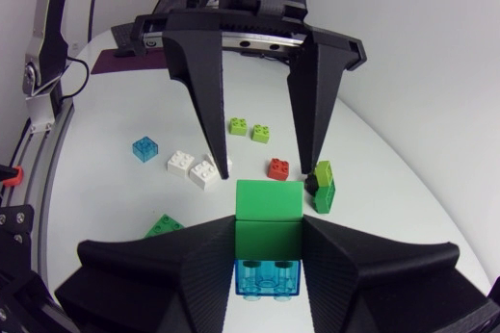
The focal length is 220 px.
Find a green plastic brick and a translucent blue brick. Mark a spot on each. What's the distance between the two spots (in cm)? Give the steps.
Green plastic brick: pixel (268, 198), depth ≈ 9.9 cm
Translucent blue brick: pixel (266, 278), depth ≈ 9.2 cm
Difference in the image plane ≈ 3.7 cm
Depth difference = 9.9 - 9.2 = 0.7 cm
Total distance = √(difference in the image plane² + depth difference²) = √(3.7² + 0.7²) = 3.8 cm
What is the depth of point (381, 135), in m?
0.71
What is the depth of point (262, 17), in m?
0.11
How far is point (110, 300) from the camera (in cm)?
2.7
